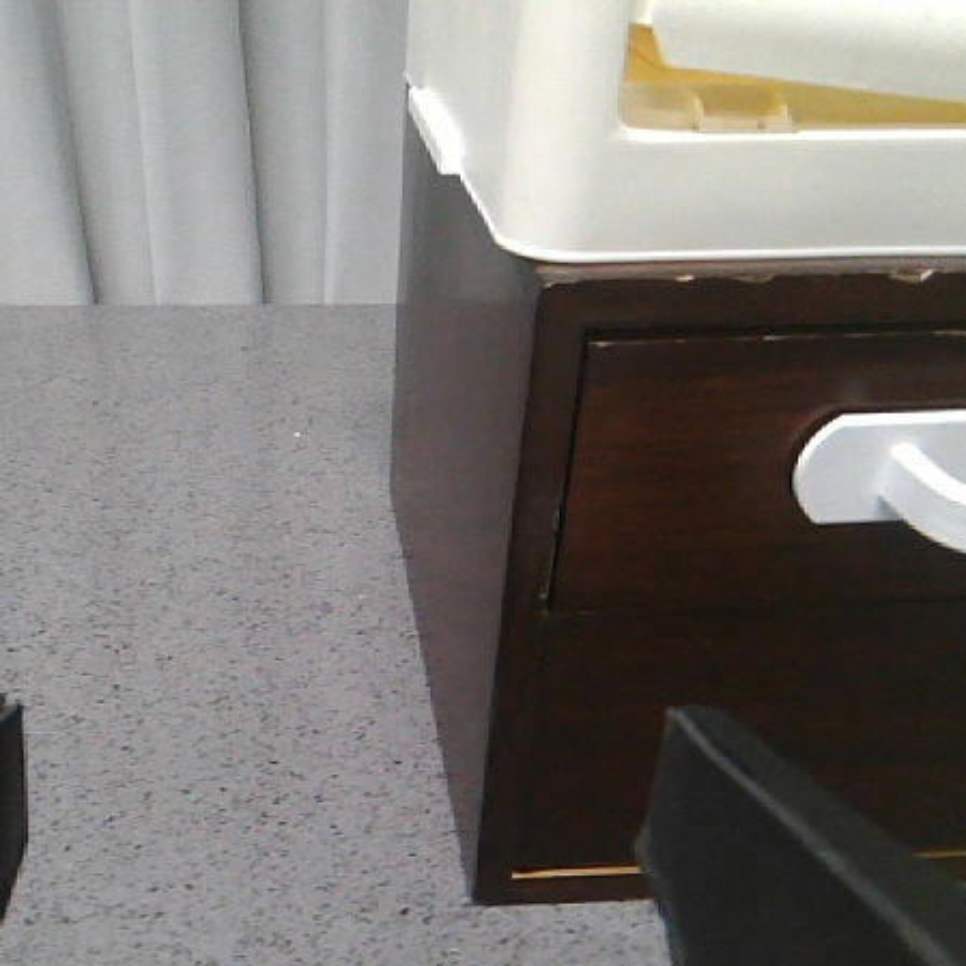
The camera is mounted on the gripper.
the white handle at pixel 868,467 sideways correction ... right 0.131m
end effector approach distance the white handle at pixel 868,467 ... 0.147m
